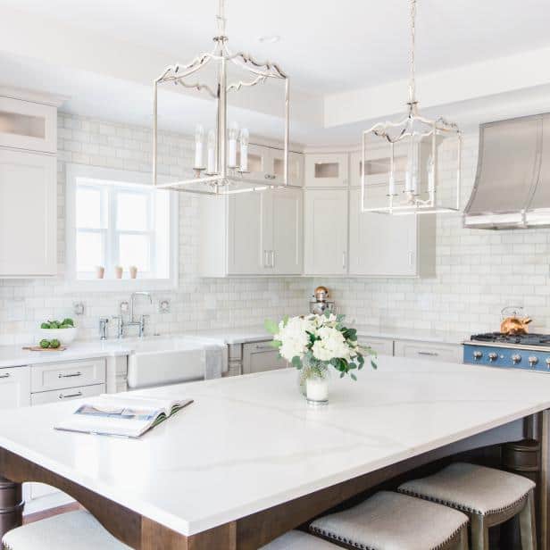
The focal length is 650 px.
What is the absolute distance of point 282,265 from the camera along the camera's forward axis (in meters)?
6.14

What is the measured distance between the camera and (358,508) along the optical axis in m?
2.30

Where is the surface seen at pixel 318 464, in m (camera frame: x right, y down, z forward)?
(0.13, 0.55, 1.88)

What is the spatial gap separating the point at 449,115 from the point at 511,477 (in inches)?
130

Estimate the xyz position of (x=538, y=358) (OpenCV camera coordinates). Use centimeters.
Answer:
(190, 60, 464)

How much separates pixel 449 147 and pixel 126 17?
3287mm

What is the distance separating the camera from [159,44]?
4266 millimetres

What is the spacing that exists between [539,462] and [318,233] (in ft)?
12.0

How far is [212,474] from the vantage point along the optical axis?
1767 mm

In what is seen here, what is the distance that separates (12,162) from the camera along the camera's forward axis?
4.23 m

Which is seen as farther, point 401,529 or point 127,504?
point 401,529

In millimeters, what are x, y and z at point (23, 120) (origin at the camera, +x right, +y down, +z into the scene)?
(-1678, -1028, 4316)

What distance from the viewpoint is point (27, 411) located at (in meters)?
2.54

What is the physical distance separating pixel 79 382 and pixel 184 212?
78.5 inches

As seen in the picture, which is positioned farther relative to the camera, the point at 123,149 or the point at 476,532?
the point at 123,149

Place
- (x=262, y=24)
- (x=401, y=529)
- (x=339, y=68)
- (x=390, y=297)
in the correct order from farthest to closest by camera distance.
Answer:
(x=390, y=297) > (x=339, y=68) > (x=262, y=24) > (x=401, y=529)

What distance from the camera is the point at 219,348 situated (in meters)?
5.04

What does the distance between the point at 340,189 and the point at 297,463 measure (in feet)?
15.1

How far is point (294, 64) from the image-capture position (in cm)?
467

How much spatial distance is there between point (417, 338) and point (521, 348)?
3.03 ft

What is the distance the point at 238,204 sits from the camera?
5.75 m

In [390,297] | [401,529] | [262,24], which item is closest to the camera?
[401,529]

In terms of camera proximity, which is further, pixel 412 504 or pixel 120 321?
pixel 120 321
